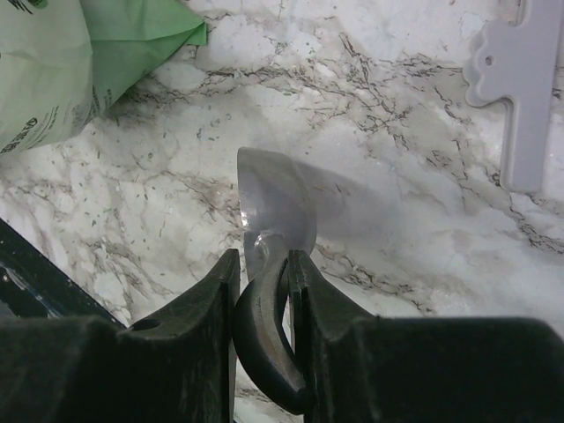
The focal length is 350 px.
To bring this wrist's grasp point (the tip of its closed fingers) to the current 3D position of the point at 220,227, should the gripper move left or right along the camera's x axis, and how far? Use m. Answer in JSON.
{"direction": "left", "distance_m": 0.052}

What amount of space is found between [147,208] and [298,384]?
0.322 metres

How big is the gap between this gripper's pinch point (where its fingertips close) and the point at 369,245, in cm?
13.5

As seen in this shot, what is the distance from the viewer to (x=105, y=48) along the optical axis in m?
0.283

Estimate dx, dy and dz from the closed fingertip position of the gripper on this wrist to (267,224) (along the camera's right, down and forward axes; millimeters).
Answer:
(-1, -13, 24)

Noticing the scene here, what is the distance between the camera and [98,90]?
309 millimetres

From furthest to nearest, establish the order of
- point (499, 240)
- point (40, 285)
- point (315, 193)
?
point (40, 285) → point (315, 193) → point (499, 240)

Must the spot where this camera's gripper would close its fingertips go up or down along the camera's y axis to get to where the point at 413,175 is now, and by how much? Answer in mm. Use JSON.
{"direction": "up", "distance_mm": 44}

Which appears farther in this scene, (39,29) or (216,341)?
(39,29)

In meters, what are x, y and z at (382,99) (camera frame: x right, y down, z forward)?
(0.071, -0.081, 0.247)

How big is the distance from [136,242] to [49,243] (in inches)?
6.79

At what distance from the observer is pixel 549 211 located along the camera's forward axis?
0.687ft

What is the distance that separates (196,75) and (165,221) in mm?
148

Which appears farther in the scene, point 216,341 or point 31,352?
point 216,341

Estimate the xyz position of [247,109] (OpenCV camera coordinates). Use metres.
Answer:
(-0.031, -0.089, 0.299)

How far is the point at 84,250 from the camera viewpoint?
430 millimetres

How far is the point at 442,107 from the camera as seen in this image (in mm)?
230

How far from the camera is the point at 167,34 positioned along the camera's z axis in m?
0.302

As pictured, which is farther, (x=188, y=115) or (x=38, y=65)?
(x=188, y=115)

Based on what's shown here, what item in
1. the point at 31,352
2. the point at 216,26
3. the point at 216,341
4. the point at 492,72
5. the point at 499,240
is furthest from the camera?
the point at 216,26

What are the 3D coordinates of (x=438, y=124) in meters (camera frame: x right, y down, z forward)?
(0.104, -0.059, 0.232)

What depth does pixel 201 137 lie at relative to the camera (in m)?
0.325

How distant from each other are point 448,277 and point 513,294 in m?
0.039

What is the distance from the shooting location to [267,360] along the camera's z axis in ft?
0.305

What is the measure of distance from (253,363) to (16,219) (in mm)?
555

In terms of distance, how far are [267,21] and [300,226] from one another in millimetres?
193

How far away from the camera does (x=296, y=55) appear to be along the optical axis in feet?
0.895
